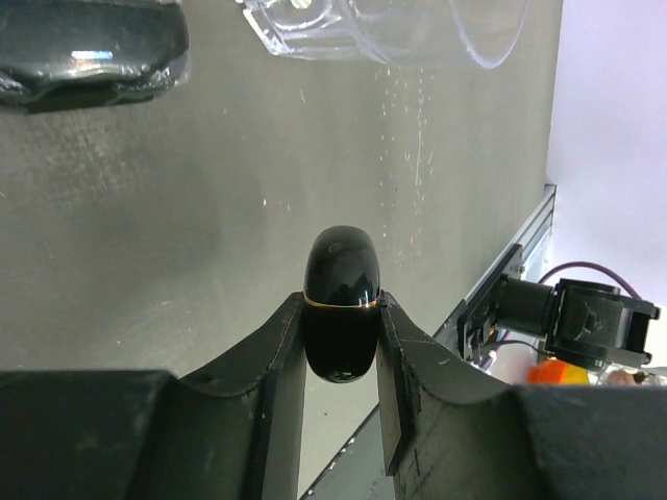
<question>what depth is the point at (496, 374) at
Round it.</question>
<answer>Somewhere near 0.60 metres.</answer>
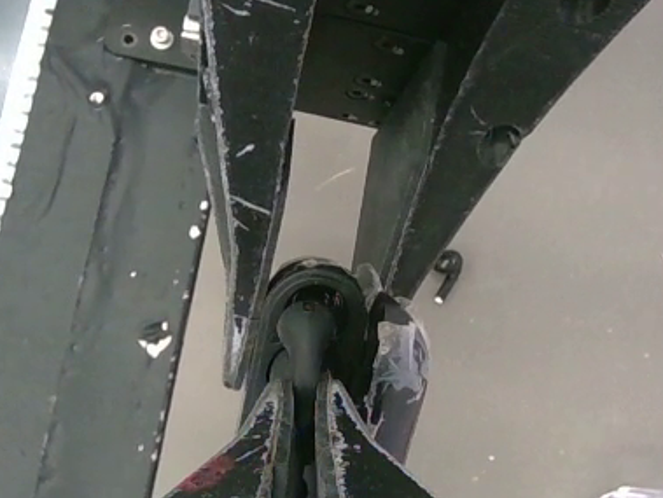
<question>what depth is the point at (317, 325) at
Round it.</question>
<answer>Somewhere near 0.15 metres.</answer>
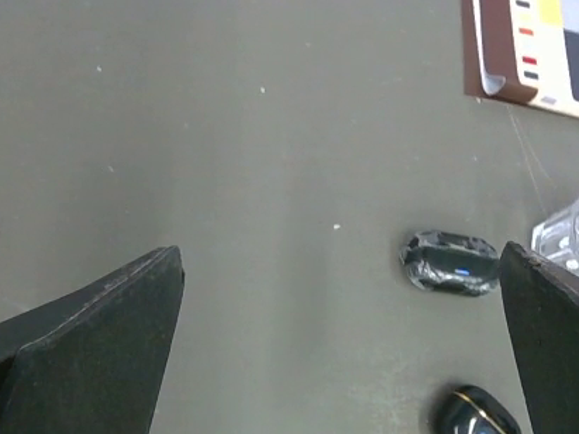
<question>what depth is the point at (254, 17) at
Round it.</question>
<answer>Somewhere near 0.39 metres.</answer>
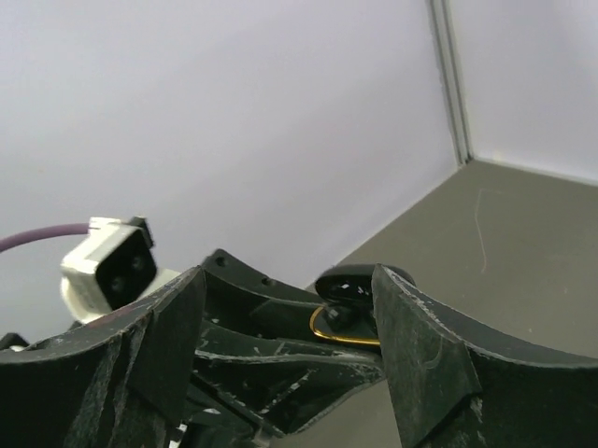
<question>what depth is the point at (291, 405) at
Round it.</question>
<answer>Somewhere near 0.20 metres.</answer>
